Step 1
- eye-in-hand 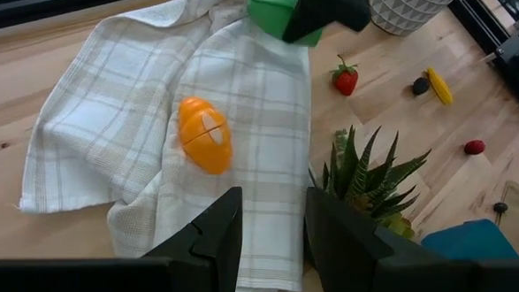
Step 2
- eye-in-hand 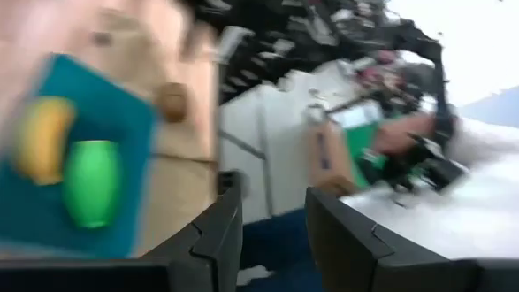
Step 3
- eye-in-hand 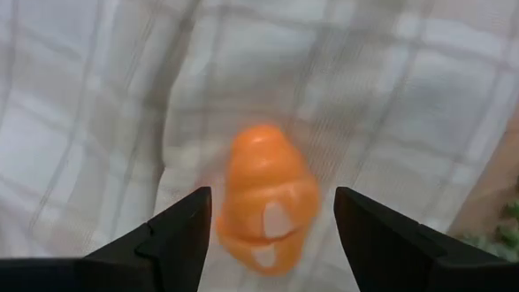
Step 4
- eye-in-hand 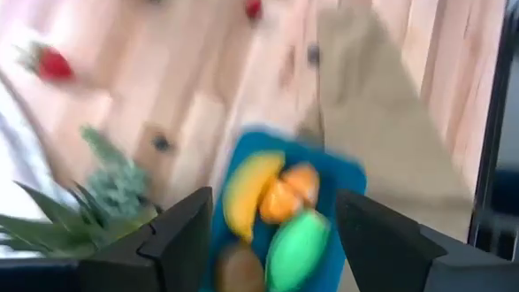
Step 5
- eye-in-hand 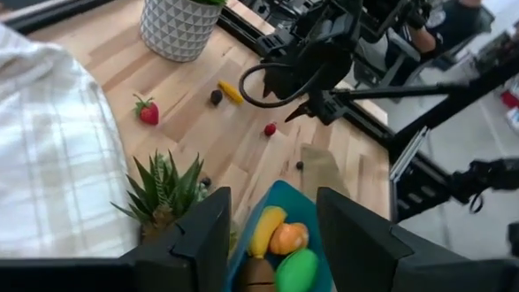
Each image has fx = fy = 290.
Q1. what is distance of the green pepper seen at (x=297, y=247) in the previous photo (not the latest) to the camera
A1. roughly 10.8 in

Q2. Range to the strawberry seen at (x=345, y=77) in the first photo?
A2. roughly 14.8 in

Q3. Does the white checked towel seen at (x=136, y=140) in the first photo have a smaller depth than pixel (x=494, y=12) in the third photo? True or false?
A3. false

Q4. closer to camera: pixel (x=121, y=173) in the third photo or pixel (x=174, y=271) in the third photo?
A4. pixel (x=174, y=271) in the third photo

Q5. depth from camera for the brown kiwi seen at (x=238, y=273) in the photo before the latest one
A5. roughly 10.2 in

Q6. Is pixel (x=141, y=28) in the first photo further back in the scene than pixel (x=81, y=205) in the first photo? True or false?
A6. true

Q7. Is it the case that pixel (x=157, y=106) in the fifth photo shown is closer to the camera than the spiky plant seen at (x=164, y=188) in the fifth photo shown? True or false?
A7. false

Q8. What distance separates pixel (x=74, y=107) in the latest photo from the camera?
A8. roughly 14.9 in

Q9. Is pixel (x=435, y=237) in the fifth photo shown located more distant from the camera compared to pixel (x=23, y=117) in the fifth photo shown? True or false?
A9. true

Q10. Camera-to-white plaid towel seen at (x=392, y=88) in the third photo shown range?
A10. roughly 4.5 in

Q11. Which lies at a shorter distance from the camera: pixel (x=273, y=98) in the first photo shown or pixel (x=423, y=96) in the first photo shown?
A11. pixel (x=273, y=98) in the first photo shown

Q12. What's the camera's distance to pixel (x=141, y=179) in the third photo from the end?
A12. roughly 5.2 in

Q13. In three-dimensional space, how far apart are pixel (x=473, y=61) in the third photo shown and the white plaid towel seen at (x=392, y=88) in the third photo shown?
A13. roughly 1.2 in

